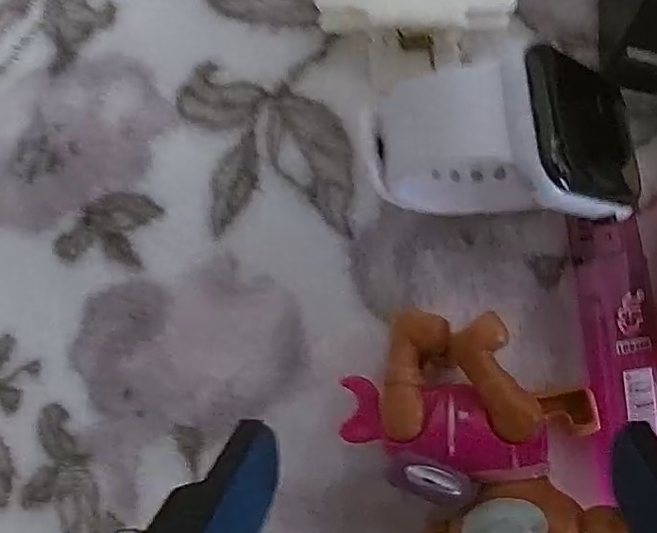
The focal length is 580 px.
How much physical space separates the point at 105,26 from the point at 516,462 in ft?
0.559

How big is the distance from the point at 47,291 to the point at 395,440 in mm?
105

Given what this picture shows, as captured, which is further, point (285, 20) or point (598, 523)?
point (285, 20)

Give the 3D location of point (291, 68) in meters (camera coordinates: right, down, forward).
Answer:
(-0.012, -0.054, 0.153)

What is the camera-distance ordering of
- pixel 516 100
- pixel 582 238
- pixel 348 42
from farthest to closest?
1. pixel 348 42
2. pixel 582 238
3. pixel 516 100

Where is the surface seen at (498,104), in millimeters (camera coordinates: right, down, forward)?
(29, -29, 96)

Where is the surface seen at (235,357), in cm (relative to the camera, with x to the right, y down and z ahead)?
(-2.3, 2.2, 14.1)

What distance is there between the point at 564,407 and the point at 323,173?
0.270 feet

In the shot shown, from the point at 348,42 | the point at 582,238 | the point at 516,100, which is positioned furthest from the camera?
the point at 348,42

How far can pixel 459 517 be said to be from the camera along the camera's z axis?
0.368 ft

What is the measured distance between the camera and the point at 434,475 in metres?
0.105

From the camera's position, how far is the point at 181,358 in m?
0.143

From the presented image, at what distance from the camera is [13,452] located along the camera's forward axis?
0.477 ft

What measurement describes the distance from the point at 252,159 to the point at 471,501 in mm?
99

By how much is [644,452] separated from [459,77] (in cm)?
7.6

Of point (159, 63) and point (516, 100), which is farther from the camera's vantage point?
point (159, 63)

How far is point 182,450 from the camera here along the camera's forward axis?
0.139 meters

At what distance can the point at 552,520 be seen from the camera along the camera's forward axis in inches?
3.92

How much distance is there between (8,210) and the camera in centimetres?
15.9

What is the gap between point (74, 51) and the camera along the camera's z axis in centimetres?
16.6

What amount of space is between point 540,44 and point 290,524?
0.395ft

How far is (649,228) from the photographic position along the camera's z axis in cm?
13.2

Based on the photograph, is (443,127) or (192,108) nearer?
(443,127)
